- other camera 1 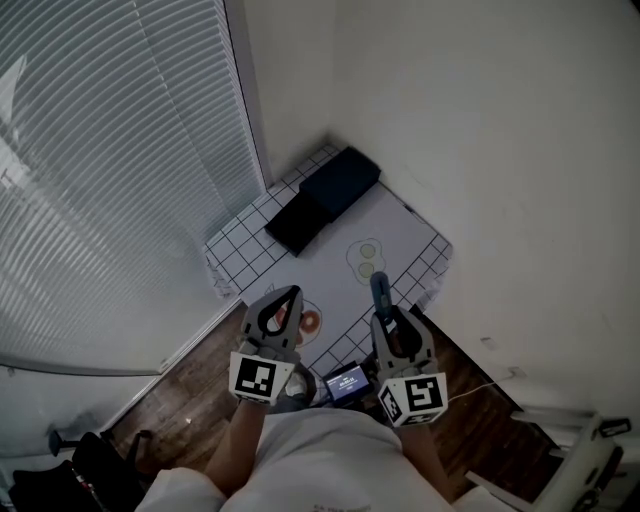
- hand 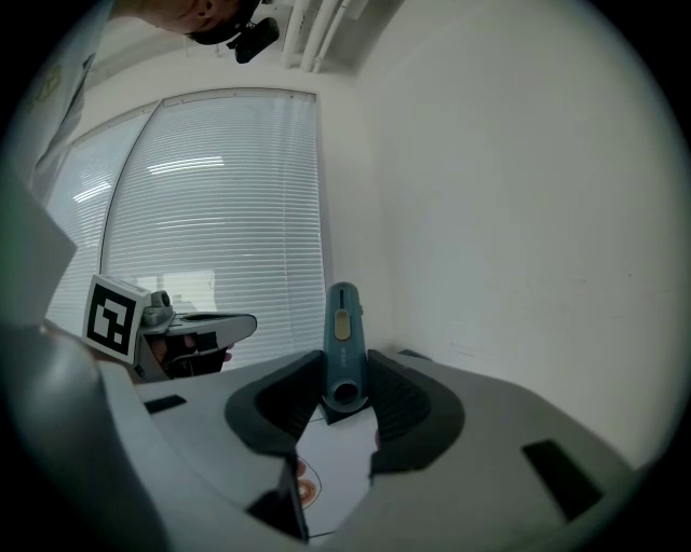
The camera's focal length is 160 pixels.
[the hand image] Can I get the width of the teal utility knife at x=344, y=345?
About 0.029 metres.
